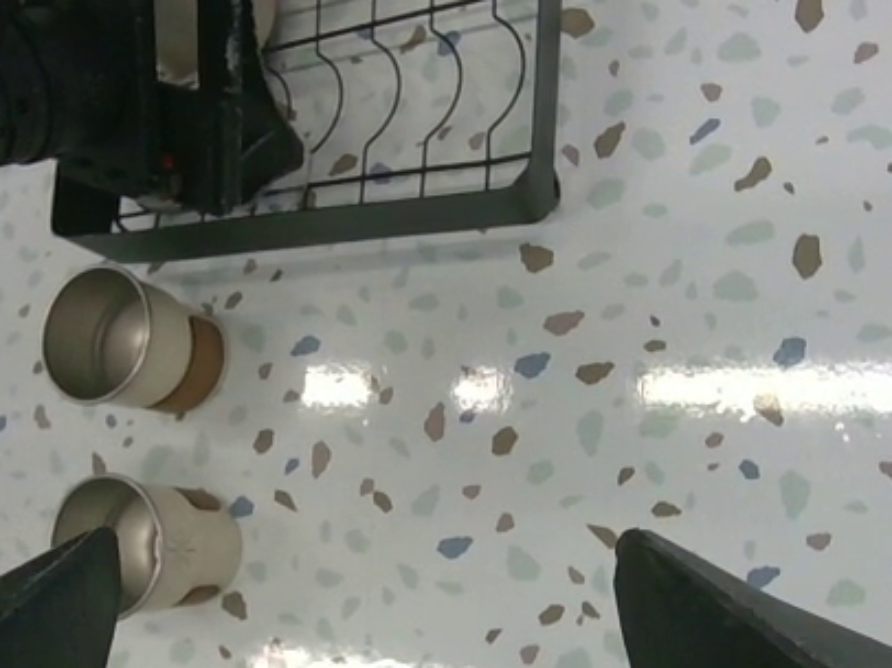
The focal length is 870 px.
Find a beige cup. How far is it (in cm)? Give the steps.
Pixel: (104, 359)
Edges: (51, 311), (212, 391)
Span in pixels = √((212 − 51)² + (391 − 311)²) = 180 px
Physical span ≈ 10.1 cm
Distance from the camera = focal length × physical span ÷ span in pixels = 870 × 10.1 ÷ 180 = 48.8 cm
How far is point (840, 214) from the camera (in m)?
0.392
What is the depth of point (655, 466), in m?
0.416
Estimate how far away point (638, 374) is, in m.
0.424
